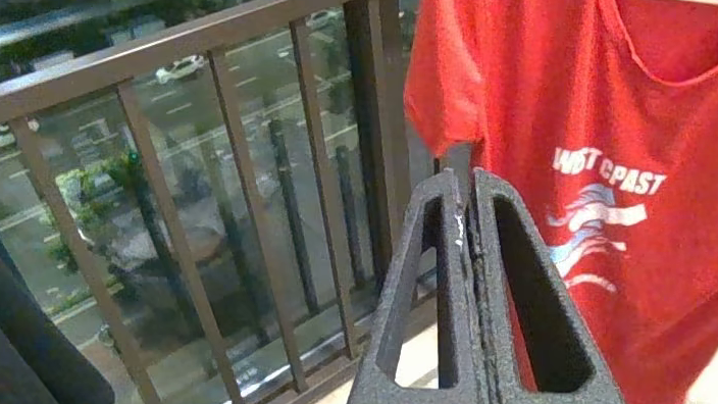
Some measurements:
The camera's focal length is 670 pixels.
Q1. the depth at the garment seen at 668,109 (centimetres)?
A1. 63.2 centimeters

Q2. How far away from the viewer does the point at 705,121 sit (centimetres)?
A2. 63.4 centimeters

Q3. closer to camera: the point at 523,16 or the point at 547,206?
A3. the point at 523,16

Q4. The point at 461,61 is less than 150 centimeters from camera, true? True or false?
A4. true

